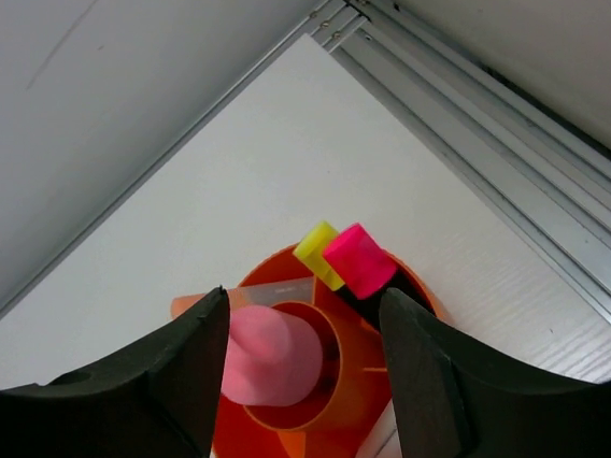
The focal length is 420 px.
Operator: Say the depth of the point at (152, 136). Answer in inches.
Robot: 22 inches.
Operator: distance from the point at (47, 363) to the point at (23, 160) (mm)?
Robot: 248 millimetres.
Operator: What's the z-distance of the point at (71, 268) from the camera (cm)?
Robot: 55 centimetres.
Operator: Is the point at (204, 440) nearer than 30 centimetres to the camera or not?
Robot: Yes.
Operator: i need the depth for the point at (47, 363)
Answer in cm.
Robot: 49 centimetres.
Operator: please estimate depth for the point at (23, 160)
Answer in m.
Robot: 0.52 metres.
